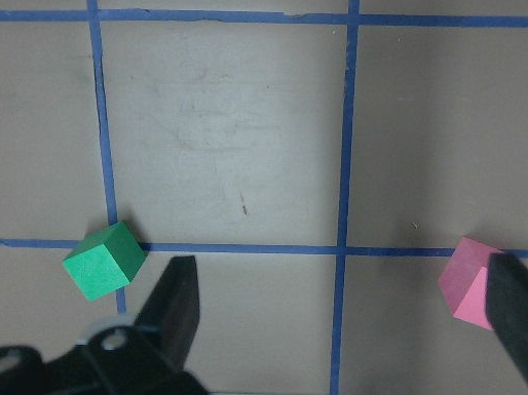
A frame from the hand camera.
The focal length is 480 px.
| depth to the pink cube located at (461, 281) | 471 mm |
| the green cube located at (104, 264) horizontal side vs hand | left |
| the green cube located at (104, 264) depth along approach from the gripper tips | 270 mm |
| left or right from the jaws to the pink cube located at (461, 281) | right |
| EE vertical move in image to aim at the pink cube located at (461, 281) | down |
